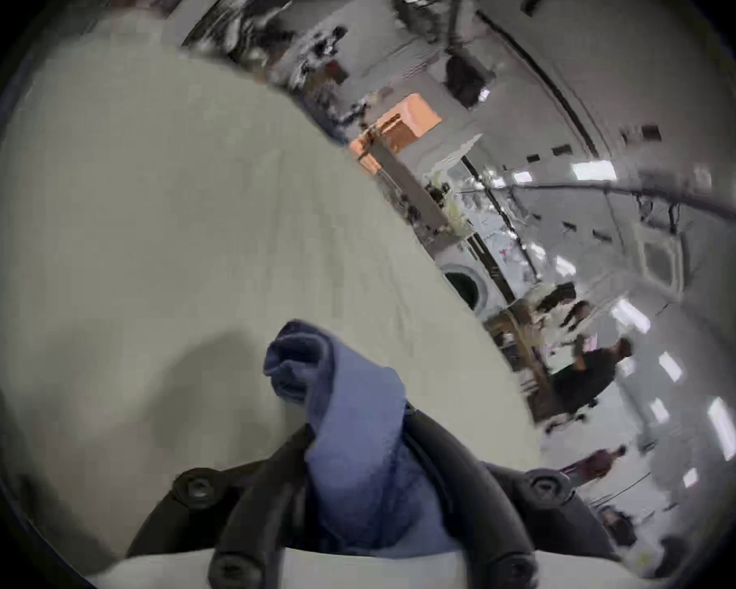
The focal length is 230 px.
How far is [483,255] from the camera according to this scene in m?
1.32

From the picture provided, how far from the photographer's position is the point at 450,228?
136.3 centimetres

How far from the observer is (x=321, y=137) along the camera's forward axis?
75.0cm

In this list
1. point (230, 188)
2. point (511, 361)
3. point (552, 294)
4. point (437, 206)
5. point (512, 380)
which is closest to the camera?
point (230, 188)

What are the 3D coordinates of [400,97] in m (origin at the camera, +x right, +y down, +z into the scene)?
(0.833, -5.133, 4.553)

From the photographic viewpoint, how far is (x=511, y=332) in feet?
4.78

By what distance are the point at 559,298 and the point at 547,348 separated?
66.1 cm

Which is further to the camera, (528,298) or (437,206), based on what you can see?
(528,298)

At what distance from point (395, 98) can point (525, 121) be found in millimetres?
4018

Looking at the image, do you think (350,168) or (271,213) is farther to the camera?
(350,168)

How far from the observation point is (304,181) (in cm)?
38.6

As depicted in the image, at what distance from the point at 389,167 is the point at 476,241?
72.9cm

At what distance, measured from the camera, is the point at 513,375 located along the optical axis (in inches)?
45.85

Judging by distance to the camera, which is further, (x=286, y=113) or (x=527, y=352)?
(x=527, y=352)

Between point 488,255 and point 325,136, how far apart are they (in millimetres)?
1144

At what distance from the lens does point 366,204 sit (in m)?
0.65

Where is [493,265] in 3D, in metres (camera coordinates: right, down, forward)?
(0.800, -0.186, 1.325)

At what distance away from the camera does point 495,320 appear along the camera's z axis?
4.946ft

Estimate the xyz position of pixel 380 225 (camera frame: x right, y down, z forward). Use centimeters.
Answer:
(3.5, -19.2, 62.9)

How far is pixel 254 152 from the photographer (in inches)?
11.51

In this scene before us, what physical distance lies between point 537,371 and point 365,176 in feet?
6.20

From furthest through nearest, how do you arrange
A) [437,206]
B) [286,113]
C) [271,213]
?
[437,206], [286,113], [271,213]

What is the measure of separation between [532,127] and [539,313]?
260.28 inches
